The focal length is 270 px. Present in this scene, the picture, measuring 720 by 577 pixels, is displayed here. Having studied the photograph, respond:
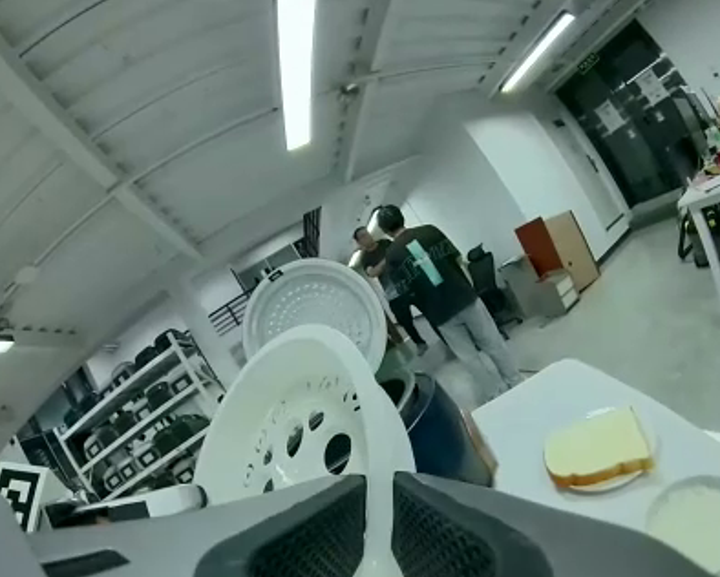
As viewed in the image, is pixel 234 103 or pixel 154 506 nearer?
pixel 154 506

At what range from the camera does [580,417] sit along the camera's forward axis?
334 millimetres

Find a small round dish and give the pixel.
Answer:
[700, 523]

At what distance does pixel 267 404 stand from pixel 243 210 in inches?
132.04

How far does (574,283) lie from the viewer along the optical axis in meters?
2.436

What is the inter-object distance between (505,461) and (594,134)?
5.168 metres

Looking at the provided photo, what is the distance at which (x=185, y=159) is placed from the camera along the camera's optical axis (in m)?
1.964

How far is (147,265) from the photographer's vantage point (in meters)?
2.710

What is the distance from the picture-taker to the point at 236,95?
1744 millimetres

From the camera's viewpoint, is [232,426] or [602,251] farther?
[602,251]

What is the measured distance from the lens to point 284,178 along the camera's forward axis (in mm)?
3039

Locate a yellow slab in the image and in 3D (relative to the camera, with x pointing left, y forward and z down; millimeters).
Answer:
[600,451], at (-290, 223, 187)

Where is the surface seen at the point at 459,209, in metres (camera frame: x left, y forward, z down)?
(-1.343, 3.648, -1.121)

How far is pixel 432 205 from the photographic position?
161.70 inches

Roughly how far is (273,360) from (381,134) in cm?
357.2

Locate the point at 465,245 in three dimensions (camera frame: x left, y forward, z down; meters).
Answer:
(-1.515, 3.878, -0.656)

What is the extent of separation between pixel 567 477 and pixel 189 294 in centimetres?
349.0

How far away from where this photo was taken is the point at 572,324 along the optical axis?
2.042m

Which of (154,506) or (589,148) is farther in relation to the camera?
(589,148)
